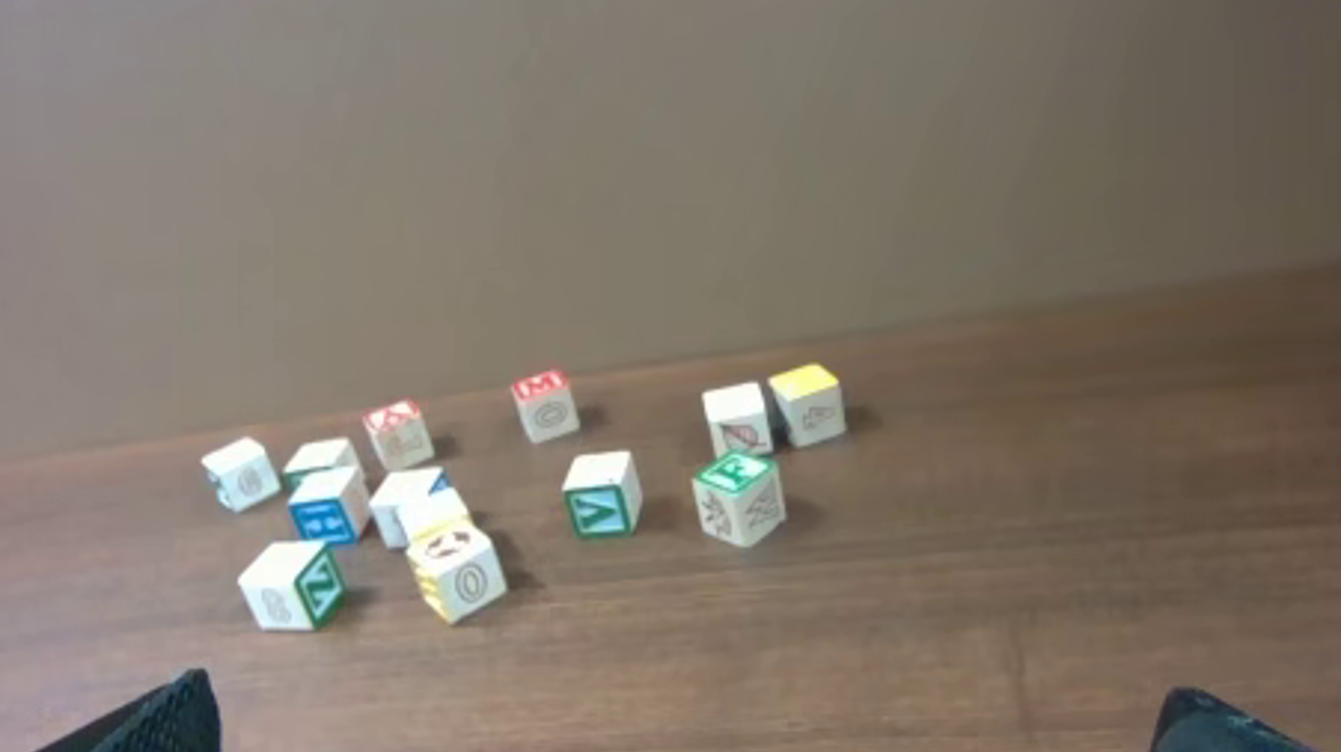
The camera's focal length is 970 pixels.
**0.02 m of clearance, enough for the pale cube at (450,557)?
(A) Yes
(B) No**
(B) No

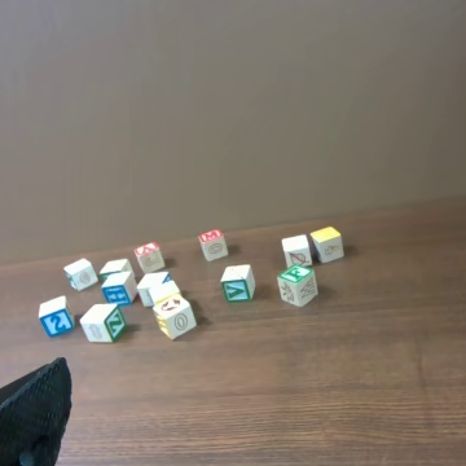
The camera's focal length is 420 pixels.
**0.06 m of clearance, enough for the football cube at (238,277)?
(A) No
(B) Yes**
(B) Yes

